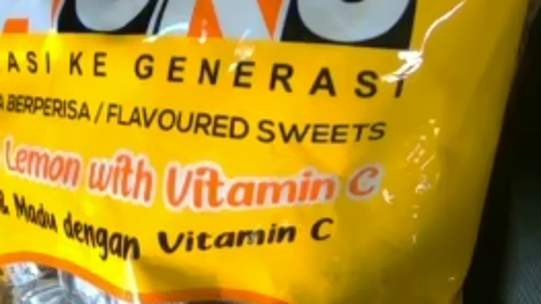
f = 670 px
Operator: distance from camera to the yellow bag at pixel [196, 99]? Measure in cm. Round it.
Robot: 9 cm
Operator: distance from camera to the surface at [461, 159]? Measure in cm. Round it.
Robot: 10 cm
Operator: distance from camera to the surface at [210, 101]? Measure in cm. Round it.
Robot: 9 cm
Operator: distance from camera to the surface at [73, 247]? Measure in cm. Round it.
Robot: 10 cm
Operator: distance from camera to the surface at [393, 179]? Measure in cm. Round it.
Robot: 10 cm
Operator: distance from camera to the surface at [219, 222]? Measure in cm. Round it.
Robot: 10 cm
